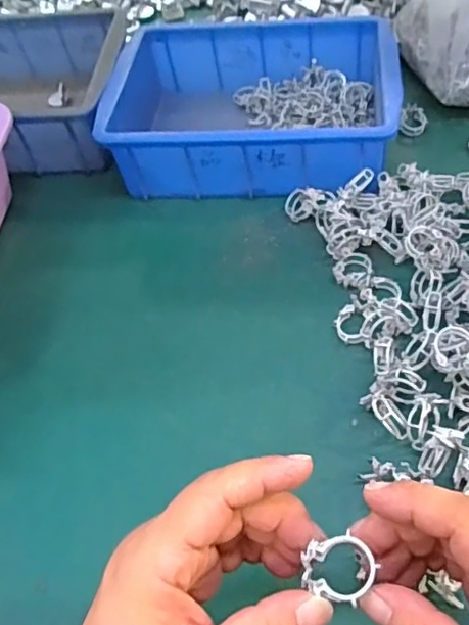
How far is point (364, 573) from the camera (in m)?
0.227
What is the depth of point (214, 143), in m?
0.479
